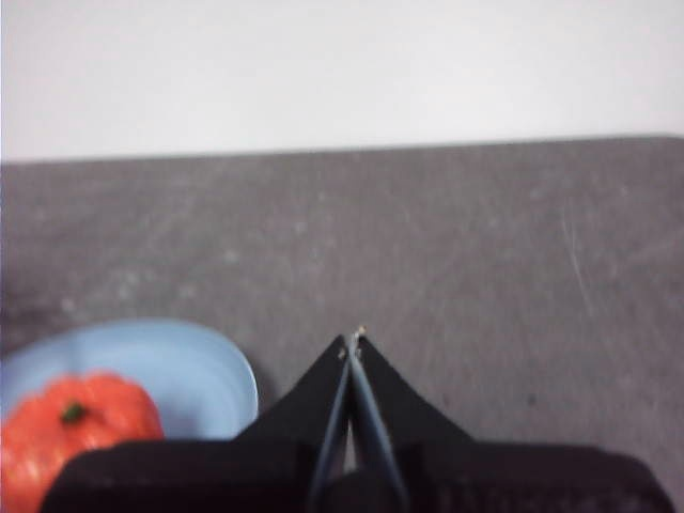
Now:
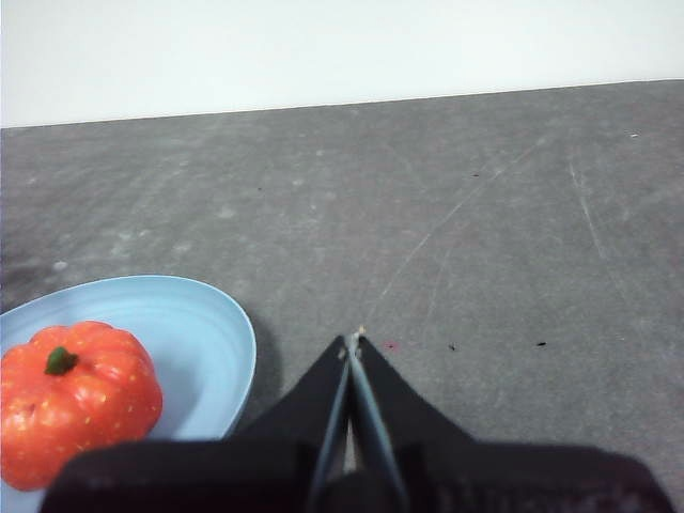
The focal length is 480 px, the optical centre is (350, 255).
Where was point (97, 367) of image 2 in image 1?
[106, 417]
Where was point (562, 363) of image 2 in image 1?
[551, 421]
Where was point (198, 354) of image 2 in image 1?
[201, 401]
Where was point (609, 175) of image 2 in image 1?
[599, 231]
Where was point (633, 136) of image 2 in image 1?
[623, 191]
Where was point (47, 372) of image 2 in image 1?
[60, 424]
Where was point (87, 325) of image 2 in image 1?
[97, 377]
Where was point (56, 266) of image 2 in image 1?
[65, 306]
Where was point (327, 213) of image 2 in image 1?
[328, 259]
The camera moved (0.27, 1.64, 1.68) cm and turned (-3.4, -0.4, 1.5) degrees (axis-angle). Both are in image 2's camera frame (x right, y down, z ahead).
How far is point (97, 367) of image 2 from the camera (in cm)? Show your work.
Same point in image 1: (106, 417)
Lens distortion: small
Corrected for the turn = (106, 417) rotated by (3.4, 0.4, -1.5) degrees = (118, 391)
Parallax in y = 391 - 367 = 24 px
Pixels from centre = 391 - 255 = 136 px
Depth = (focal length × move down - pixels from centre × move ahead) / parallax = (480 × 1.64 - 136 × 1.68) / 24 = (787.2 - 228.48) / 24 = 558.72 / 24 = 23.3 cm
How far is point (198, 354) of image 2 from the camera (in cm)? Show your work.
Same point in image 1: (201, 401)
Lens distortion: small
Corrected for the turn = (201, 401) rotated by (3.4, 0.4, -1.5) degrees = (210, 374)
Parallax in y = 374 - 354 = 20 px
Pixels from centre = 374 - 255 = 119 px
Depth = (focal length × move down - pixels from centre × move ahead) / parallax = (480 × 1.64 - 119 × 1.68) / 20 = (787.2 - 199.92) / 20 = 587.28 / 20 = 29.4 cm
